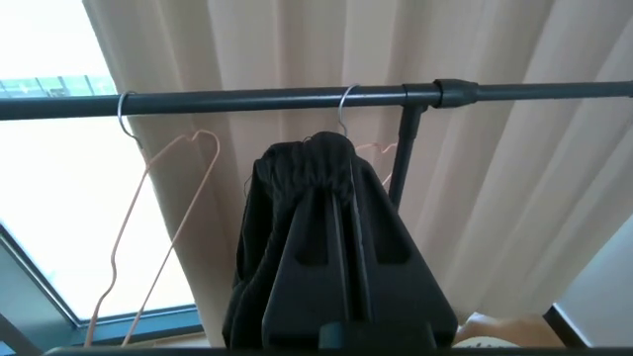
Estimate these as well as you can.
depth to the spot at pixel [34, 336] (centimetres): 108.5
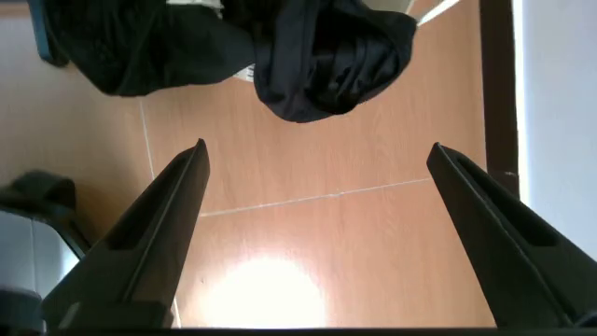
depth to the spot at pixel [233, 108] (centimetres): 67.0
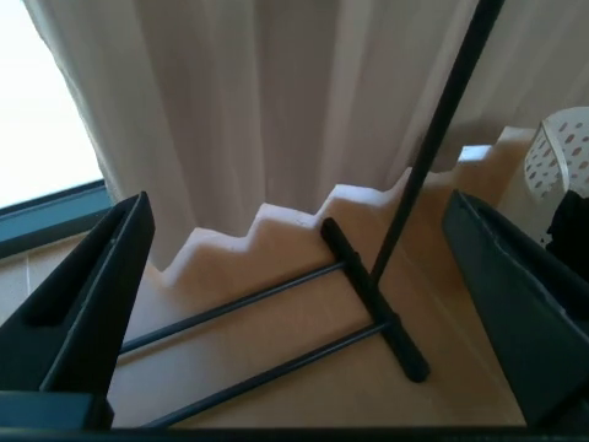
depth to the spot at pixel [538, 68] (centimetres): 99.4
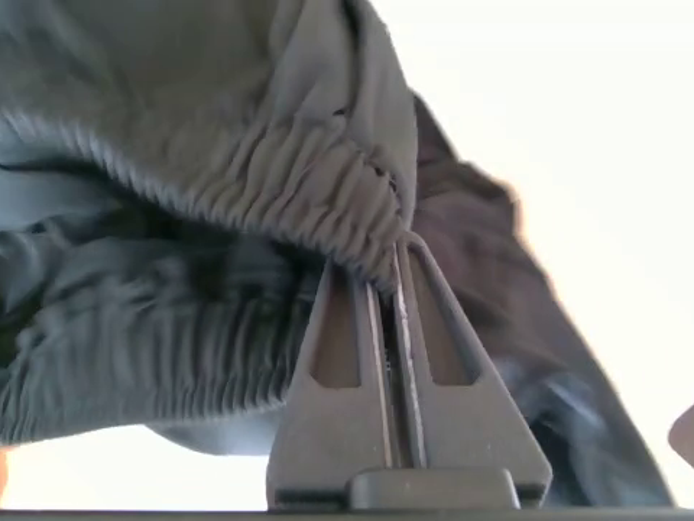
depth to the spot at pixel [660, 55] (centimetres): 33.8
